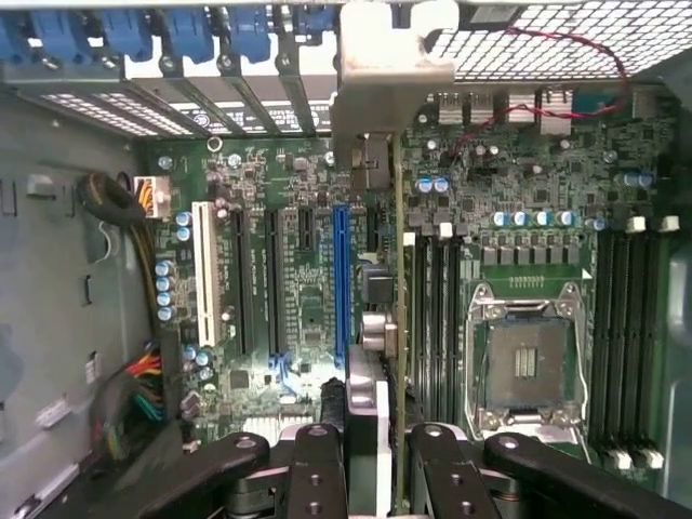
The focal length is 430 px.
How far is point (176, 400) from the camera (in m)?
0.258
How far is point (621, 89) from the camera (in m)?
0.232
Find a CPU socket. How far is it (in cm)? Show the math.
Position in the image: (524, 378)
Edges: (526, 298), (526, 425)
Span in pixels = 425 - 298 = 127 px
Real span ≈ 8.1 cm
Distance from the camera = focal length × real span / span in pixels = 430 × 8.1 / 127 = 27.4 cm
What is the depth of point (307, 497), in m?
0.076
